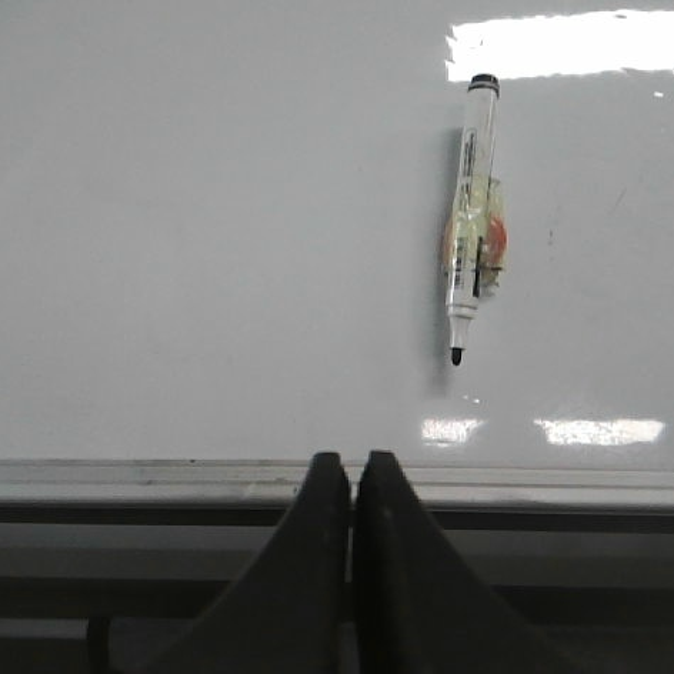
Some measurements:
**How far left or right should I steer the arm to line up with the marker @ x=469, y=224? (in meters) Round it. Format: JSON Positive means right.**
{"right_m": 0.06}

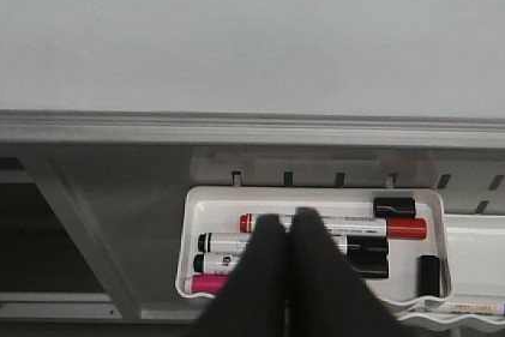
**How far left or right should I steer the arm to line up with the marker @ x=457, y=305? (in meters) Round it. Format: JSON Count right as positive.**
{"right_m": 0.12}

